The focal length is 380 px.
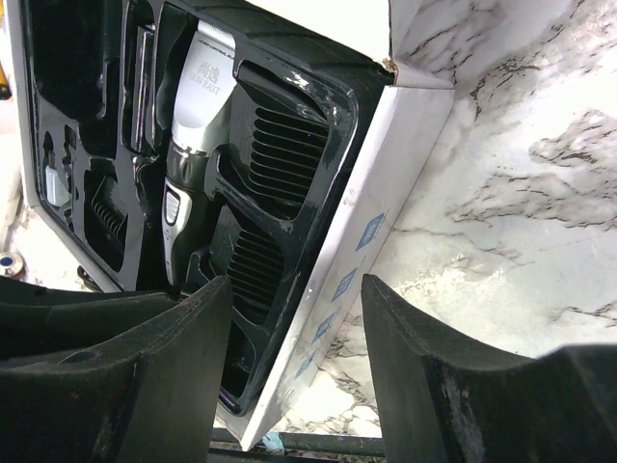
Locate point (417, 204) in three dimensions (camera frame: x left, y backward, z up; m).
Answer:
(-0.049, -0.175, 0.014)

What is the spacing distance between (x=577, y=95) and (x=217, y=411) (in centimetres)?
23.2

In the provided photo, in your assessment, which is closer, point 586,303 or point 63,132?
point 586,303

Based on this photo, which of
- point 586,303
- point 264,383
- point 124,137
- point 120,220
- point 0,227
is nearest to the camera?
point 586,303

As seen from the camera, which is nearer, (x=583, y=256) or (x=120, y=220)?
(x=583, y=256)

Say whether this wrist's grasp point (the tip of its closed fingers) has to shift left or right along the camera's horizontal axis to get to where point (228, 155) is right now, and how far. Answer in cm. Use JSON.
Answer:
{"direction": "left", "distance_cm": 3.1}

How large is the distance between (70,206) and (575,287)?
32.3 centimetres

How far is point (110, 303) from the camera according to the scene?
0.698 feet

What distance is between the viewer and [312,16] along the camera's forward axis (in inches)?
4.58

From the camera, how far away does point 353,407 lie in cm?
23.7

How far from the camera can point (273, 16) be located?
0.462 ft

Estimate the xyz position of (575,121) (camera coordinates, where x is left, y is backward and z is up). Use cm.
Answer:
(-9.3, -13.2, 4.0)

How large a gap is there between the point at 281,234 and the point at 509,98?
0.337 feet

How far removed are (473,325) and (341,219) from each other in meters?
0.088

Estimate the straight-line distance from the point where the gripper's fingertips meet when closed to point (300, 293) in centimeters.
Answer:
1.6

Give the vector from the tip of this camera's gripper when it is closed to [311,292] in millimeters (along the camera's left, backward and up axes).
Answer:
(-6, -10, -5)

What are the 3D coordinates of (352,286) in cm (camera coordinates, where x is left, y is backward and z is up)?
(-2.1, -19.2, -2.7)

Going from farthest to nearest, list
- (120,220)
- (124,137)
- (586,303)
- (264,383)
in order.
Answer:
1. (120,220)
2. (124,137)
3. (264,383)
4. (586,303)

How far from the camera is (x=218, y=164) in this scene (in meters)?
0.174

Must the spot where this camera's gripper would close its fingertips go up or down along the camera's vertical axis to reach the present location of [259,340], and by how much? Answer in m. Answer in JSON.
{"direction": "down", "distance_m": 0.033}

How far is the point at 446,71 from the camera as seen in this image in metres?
0.153

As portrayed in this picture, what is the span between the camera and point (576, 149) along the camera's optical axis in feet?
0.440

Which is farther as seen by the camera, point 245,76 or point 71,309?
point 71,309

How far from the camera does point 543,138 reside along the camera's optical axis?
0.457 feet

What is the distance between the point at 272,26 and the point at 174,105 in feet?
0.236

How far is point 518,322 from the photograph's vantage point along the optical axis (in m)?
0.163

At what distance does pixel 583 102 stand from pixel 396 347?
111mm
